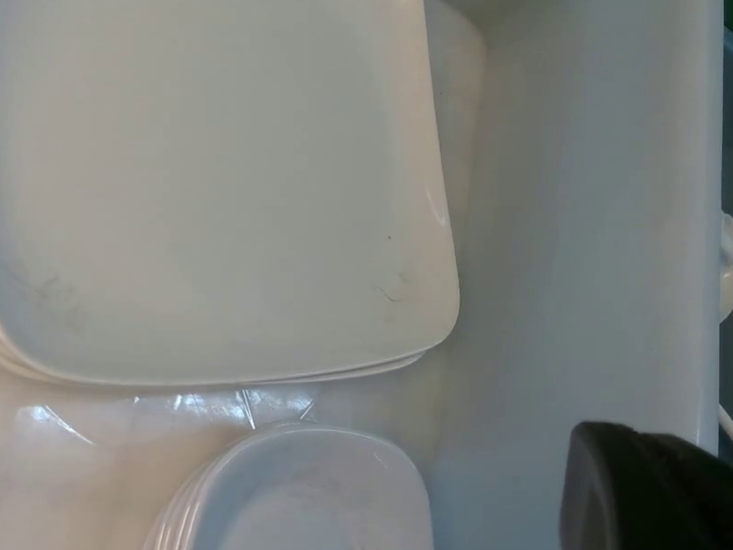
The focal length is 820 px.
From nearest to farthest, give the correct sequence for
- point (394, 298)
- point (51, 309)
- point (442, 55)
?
point (51, 309), point (394, 298), point (442, 55)

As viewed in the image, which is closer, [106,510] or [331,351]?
[106,510]

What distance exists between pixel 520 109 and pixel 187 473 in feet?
0.960

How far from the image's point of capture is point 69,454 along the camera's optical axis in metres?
0.324

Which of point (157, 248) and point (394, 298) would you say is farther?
point (394, 298)

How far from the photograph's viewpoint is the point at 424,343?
0.401 m

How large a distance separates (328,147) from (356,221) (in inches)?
1.57

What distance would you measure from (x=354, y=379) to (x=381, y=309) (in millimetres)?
46

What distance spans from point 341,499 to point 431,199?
15.9 centimetres

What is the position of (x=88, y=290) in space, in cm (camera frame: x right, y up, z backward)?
(-10.7, -0.6, -31.4)

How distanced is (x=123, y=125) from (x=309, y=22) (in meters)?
0.124

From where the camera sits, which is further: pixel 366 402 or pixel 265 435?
pixel 366 402

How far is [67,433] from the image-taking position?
325mm

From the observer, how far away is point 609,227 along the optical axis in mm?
423

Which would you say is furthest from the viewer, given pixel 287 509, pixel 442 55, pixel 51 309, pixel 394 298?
pixel 442 55

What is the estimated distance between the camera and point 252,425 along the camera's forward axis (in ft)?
1.250

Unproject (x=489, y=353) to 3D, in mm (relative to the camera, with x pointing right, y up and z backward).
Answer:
(67, -43, -451)

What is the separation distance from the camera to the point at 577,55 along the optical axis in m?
0.483

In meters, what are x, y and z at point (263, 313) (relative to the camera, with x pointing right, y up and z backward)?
(-0.046, -0.017, -0.365)

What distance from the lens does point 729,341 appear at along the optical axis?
0.631 meters

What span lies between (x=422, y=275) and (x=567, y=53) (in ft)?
0.570

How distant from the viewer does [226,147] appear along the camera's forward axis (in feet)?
1.224

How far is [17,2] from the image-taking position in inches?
12.48
